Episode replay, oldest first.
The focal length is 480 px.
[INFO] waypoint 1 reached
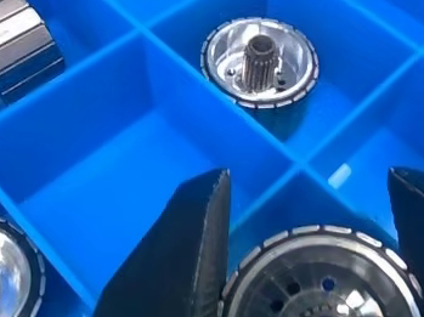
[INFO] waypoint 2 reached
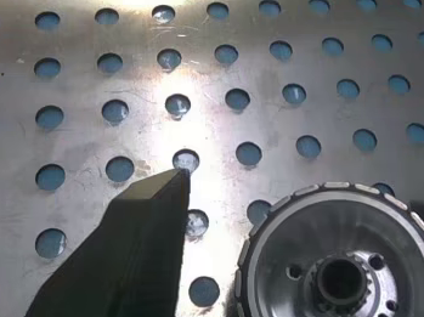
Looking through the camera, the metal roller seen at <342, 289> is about 88 millimeters away.
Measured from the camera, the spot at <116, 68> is 131 millimeters away.
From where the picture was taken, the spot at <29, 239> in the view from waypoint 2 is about 110 millimeters away.
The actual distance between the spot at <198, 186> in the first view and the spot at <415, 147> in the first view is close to 89 millimeters.
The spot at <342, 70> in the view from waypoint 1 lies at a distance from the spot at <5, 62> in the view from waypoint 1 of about 102 millimeters.
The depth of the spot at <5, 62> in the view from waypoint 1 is 138 millimeters.
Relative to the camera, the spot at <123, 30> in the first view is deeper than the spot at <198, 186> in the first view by 50 millimeters.
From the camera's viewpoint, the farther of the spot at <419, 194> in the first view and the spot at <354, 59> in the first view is the spot at <354, 59> in the first view.
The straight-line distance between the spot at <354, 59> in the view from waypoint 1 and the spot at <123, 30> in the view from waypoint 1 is 71 millimeters.
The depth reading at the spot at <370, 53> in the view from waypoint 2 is 132 millimeters.
